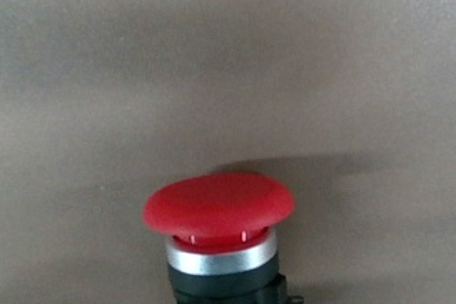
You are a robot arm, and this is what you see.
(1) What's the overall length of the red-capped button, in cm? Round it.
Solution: 4 cm
